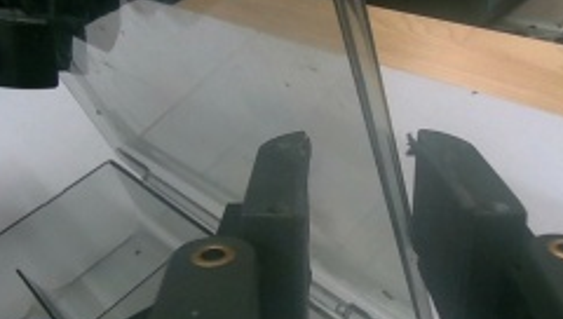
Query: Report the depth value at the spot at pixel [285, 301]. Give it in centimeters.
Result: 7.4 cm
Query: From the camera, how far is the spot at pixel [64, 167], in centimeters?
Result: 34.3 cm
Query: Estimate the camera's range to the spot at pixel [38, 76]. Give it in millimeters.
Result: 195 mm
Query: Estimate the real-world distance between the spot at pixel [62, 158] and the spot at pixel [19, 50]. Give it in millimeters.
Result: 177 mm
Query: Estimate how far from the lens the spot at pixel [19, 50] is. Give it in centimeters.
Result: 18.8 cm
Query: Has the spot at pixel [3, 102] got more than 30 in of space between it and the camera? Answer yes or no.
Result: No
